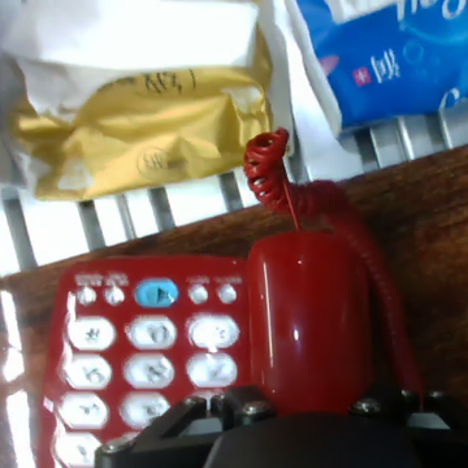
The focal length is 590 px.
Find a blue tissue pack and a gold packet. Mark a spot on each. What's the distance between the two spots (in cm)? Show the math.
Blue tissue pack: at (417, 56), depth: about 28.9 cm
Gold packet: at (160, 130), depth: about 29.7 cm
Difference in the image plane: about 13.3 cm
Depth difference = 29.7 - 28.9 = 0.8 cm
Total distance = sqrt(difference in the image plane^2 + depth difference^2) = sqrt(13.3^2 + 0.8^2) = 13.3 cm
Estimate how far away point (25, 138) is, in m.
0.291
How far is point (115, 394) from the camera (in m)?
0.288
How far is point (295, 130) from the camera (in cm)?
33.3
